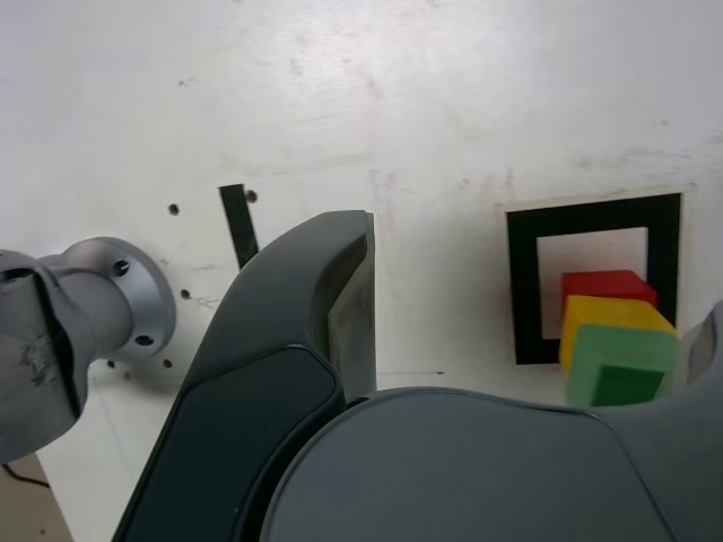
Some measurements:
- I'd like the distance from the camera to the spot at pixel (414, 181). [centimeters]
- I'd estimate 28.2 centimeters.
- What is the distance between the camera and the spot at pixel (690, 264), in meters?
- 0.261 meters from the camera.
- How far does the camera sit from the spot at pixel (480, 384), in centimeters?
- 31.7 centimeters from the camera.
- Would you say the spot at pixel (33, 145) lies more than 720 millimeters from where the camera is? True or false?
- false
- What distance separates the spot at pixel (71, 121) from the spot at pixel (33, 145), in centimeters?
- roughly 4.4 centimeters
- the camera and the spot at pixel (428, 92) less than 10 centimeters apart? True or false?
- false
